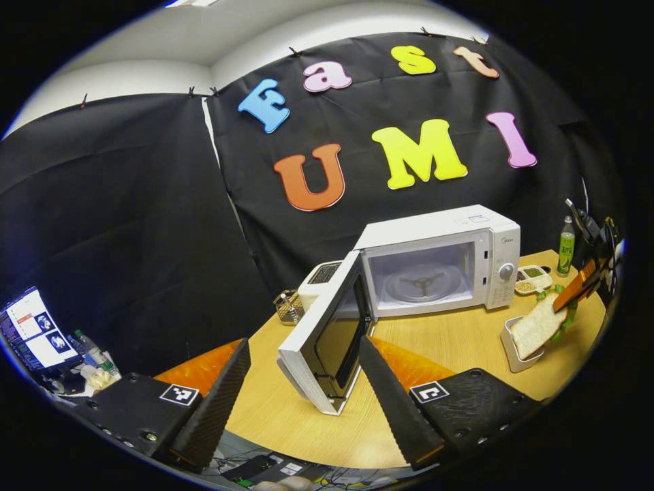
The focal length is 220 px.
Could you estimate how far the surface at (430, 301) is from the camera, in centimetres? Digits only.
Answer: 51.7
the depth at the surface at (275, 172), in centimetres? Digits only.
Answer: 89.7
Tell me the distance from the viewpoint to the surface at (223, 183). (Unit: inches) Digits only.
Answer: 35.0
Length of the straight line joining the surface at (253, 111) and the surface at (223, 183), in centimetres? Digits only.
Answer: 43.5
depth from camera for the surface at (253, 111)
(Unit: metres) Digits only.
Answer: 0.816
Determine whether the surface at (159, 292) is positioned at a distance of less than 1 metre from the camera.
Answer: Yep
